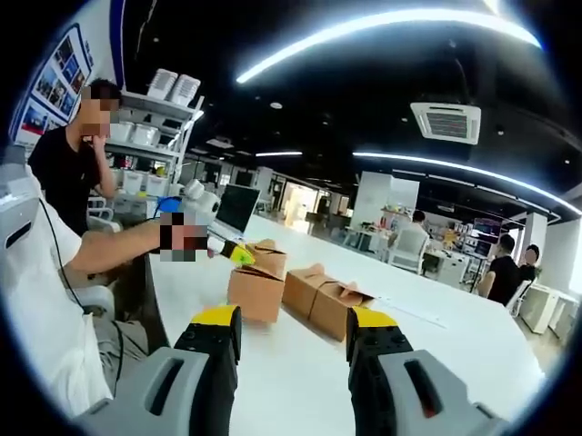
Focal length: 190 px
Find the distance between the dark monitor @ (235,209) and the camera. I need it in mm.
983 millimetres.

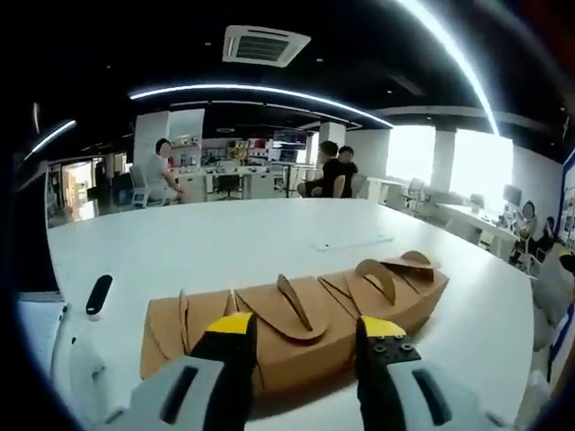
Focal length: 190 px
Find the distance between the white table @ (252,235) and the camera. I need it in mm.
526 millimetres.

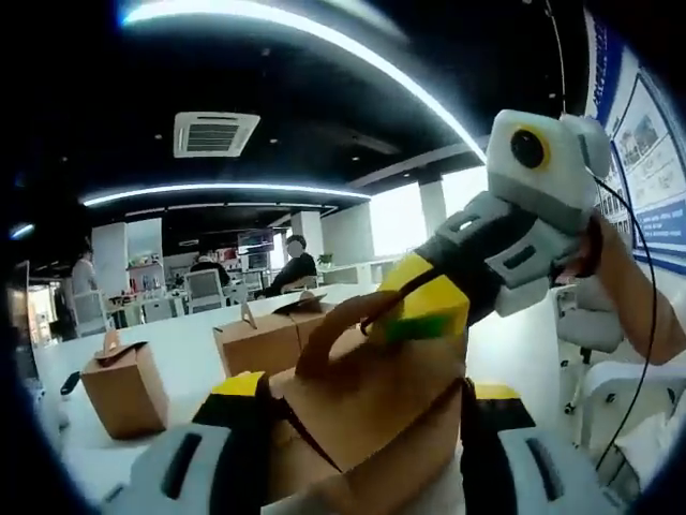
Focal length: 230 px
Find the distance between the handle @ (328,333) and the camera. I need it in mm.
97 millimetres.

